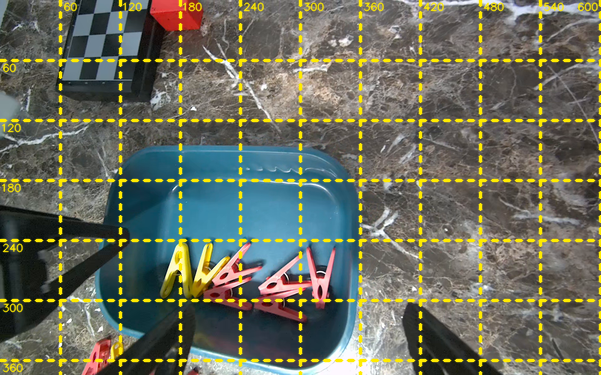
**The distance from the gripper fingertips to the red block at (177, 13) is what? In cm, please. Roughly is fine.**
36

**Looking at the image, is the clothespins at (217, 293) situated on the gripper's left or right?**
left

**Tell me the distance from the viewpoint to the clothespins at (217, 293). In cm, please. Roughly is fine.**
24

